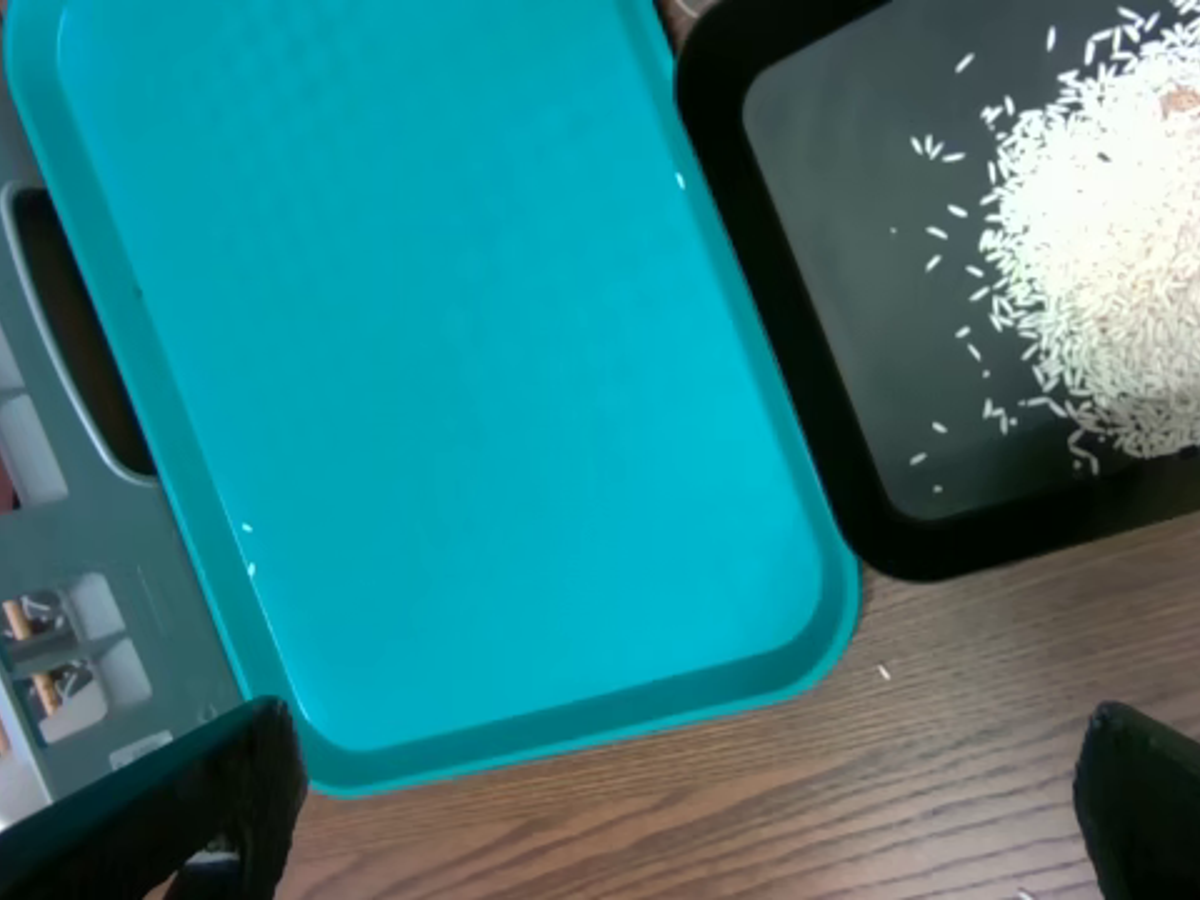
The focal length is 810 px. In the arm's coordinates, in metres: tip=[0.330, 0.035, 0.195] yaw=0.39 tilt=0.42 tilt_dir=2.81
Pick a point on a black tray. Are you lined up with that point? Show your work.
Black tray: at (878, 373)
Going straight down, the gripper lands at: (872, 462)
Error right in the picture ~ 0.001 m
Error up in the picture ~ 0.031 m
Picture right, in the arm's axes = (cos(yaw), sin(yaw)) = (cos(0.39), sin(0.39)) = (0.925, 0.380)
Picture up, in the arm's axes = (-sin(yaw), cos(yaw)) = (-0.380, 0.925)
Move = error right * picture right + error up * picture up = 0.001 * (0.925, 0.380) + 0.031 * (-0.380, 0.925) = (-0.011, 0.029) m
New position = tip + move = (0.330, 0.035) + (-0.011, 0.029) = (0.319, 0.064) m
Length of the move = sqrt((-0.011)**2 + 0.029**2) = 0.031 m
Lined up (within 0.02 m)? 0.031 >= 0.02, so no
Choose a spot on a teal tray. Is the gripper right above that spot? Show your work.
Teal tray: at (528, 571)
Going straight down, the gripper lands at: (872, 462)
Error right in the picture ~ -0.139 m
Error up in the picture ~ -0.054 m
Picture right, in the arm's axes = (cos(yaw), sin(yaw)) = (cos(0.39), sin(0.39)) = (0.925, 0.380)
Picture up, in the arm's axes = (-sin(yaw), cos(yaw)) = (-0.380, 0.925)
Move = error right * picture right + error up * picture up = -0.139 * (0.925, 0.380) + (-0.054) * (-0.380, 0.925) = (-0.108, -0.103) m
New position = tip + move = (0.330, 0.035) + (-0.108, -0.103) = (0.222, -0.068) m
Length of the move = sqrt((-0.108)**2 + (-0.103)**2) = 0.149 m
Lined up (within 0.02 m)? 0.149 >= 0.02, so no
